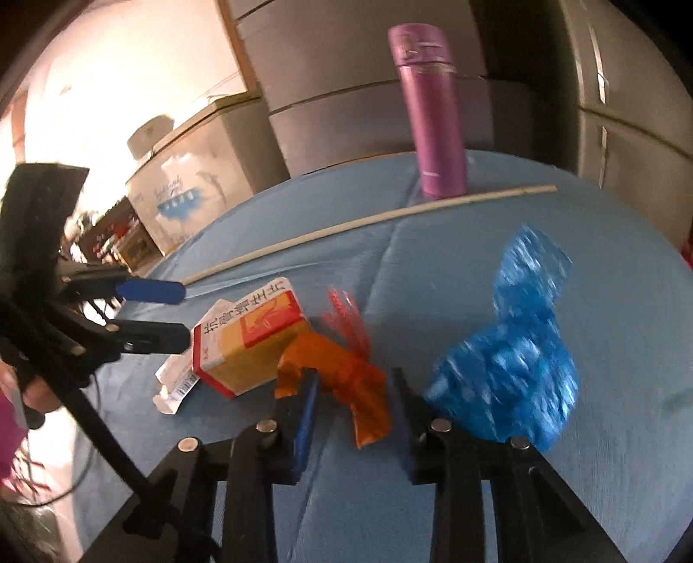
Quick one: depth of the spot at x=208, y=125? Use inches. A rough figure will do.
27 in
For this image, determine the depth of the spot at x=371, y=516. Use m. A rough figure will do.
0.10 m
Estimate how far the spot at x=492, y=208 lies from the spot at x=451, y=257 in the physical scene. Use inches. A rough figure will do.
4 in
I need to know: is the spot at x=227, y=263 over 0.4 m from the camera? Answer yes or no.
no
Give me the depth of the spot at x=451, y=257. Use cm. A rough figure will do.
22 cm
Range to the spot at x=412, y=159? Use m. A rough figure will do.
0.44 m
